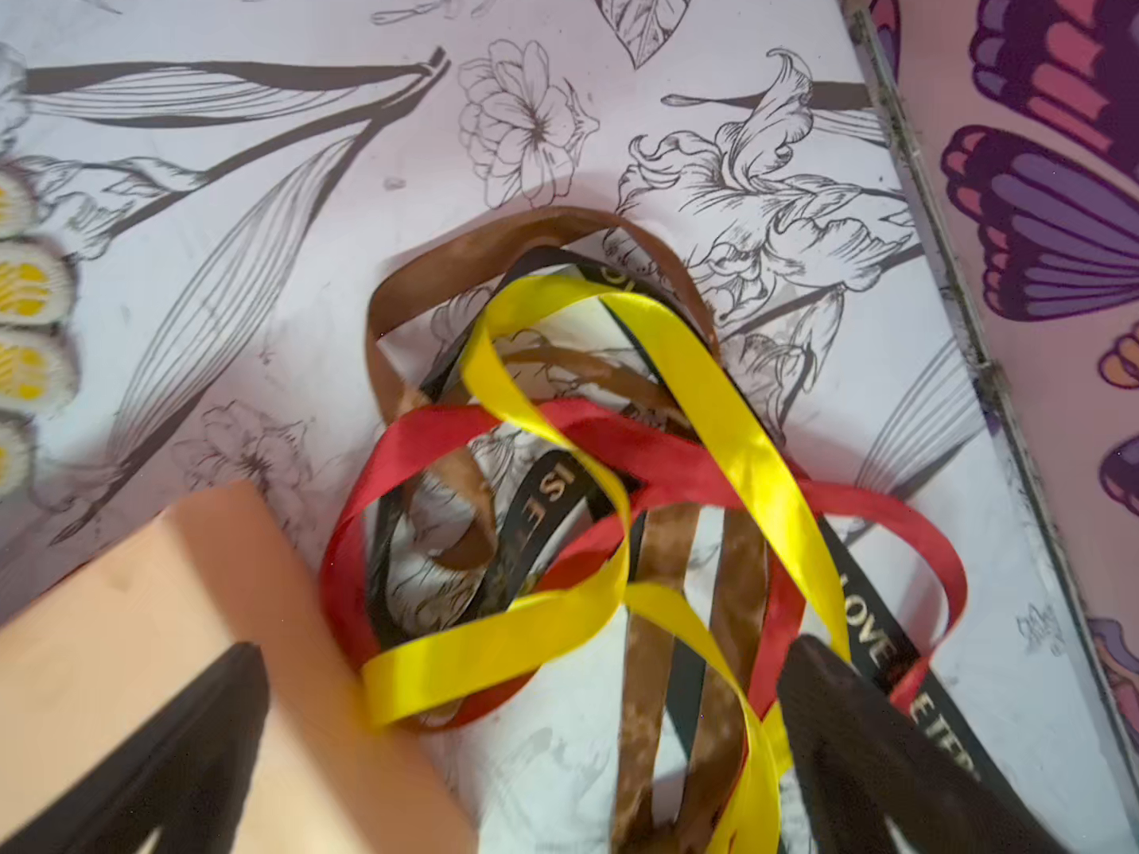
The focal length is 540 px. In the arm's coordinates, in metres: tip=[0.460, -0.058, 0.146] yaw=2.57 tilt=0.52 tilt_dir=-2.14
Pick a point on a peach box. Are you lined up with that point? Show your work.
Peach box: at (99, 642)
Going straight down, the gripper lands at: (523, 523)
Error right in the picture: about -0.126 m
Error up in the picture: about -0.024 m
Picture right, in the arm's axes = (cos(yaw), sin(yaw)) = (cos(2.57), sin(2.57)) = (-0.841, 0.541)
Picture up, in the arm's axes = (-sin(yaw), cos(yaw)) = (-0.541, -0.841)
Move = error right * picture right + error up * picture up = -0.126 * (-0.841, 0.541) + (-0.024) * (-0.541, -0.841) = (0.119, -0.048) m
Target = tip + move = (0.460, -0.058) + (0.119, -0.048) = (0.579, -0.106) m
Length of the move = sqrt(0.119^2 + (-0.048)^2) = 0.128 m
Lined up (within 0.02 m)? 0.128 >= 0.02, so no
